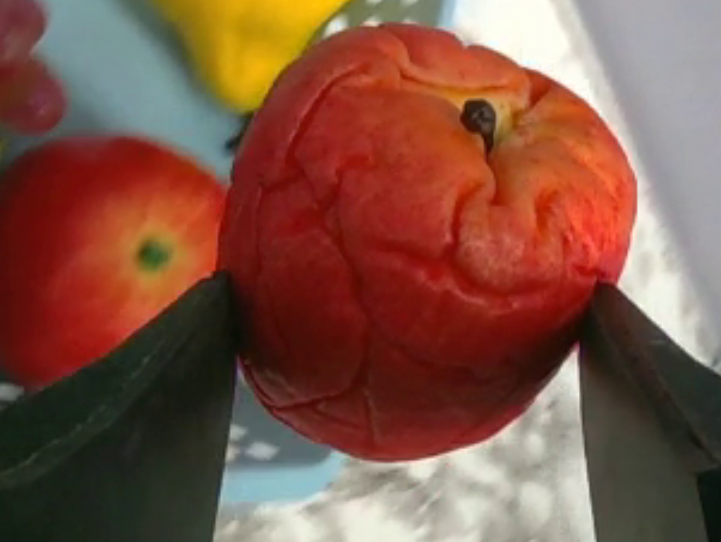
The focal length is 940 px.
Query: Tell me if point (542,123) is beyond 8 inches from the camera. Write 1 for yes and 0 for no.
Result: 0
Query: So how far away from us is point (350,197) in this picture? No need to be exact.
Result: The depth of point (350,197) is 5 inches.
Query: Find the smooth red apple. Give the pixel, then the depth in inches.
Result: (99,260), 9 inches
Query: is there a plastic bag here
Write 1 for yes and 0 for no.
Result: 0
